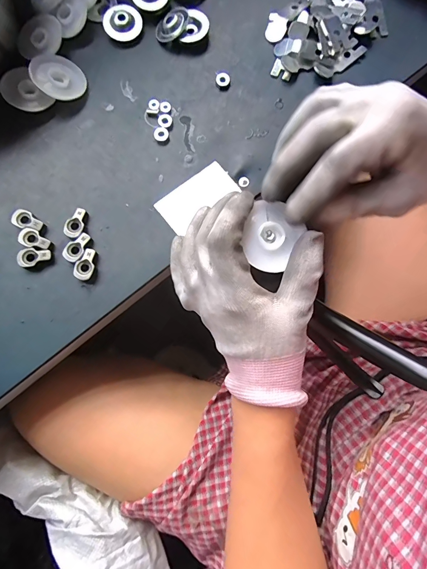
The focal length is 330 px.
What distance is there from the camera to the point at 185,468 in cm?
34.4

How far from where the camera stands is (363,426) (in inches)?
12.38

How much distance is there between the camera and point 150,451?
1.127 feet

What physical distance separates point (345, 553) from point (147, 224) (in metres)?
0.310

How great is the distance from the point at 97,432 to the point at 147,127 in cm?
31.0

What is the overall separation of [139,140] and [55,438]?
1.020 ft

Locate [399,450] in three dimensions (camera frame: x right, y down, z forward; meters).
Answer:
(0.130, 0.116, 0.232)

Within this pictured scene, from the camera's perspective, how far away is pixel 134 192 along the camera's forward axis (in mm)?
319

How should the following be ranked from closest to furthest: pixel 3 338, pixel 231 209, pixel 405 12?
pixel 231 209 < pixel 3 338 < pixel 405 12

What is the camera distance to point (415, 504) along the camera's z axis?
0.628 ft

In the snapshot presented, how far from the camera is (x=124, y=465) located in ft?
1.099

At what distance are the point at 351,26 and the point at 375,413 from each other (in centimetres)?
39.3

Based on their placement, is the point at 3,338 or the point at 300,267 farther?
the point at 3,338

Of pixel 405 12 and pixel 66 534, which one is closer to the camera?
pixel 66 534

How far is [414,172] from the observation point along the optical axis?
0.650ft

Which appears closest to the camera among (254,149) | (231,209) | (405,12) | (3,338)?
(231,209)

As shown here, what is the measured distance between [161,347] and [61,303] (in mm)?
163

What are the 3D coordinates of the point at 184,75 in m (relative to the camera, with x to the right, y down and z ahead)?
(-0.030, -0.218, 0.347)

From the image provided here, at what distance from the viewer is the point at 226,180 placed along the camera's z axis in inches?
12.49

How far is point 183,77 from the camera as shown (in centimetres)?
34.6

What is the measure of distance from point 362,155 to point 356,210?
0.036 m

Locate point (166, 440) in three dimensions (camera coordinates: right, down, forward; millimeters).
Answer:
(-51, 166, 354)

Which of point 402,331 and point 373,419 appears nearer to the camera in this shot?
point 373,419
